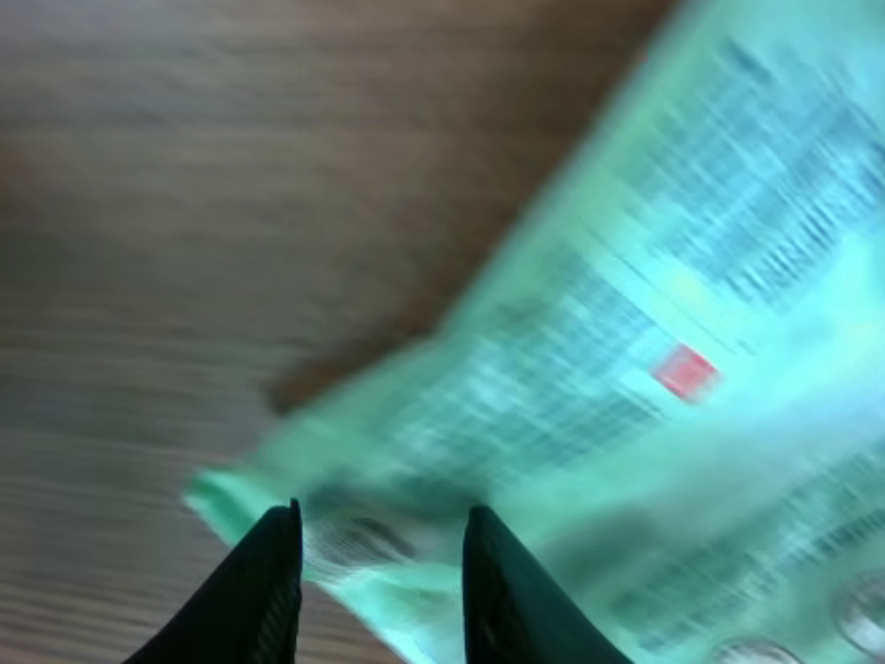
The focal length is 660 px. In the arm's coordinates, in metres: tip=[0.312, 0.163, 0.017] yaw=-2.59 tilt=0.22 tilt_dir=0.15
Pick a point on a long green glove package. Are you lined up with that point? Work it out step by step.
Long green glove package: at (719, 382)
Going straight down, the gripper lands at: (413, 431)
Gap right in the picture ≈ 0.043 m
Gap up in the picture ≈ 0.025 m
Picture right, in the arm's axes = (cos(yaw), sin(yaw)) = (cos(-2.59), sin(-2.59)) = (-0.852, -0.524)
Picture up, in the arm's axes = (-sin(yaw), cos(yaw)) = (0.524, -0.852)
Move = gap right * picture right + gap up * picture up = 0.043 * (-0.852, -0.524) + 0.025 * (0.524, -0.852) = (-0.024, -0.044) m
Target = tip + move = (0.312, 0.163) + (-0.024, -0.044) = (0.288, 0.119) m
Length of the move = sqrt((-0.024)^2 + (-0.044)^2) = 0.050 m
Lined up (within 0.02 m)? 0.050 >= 0.02, so no
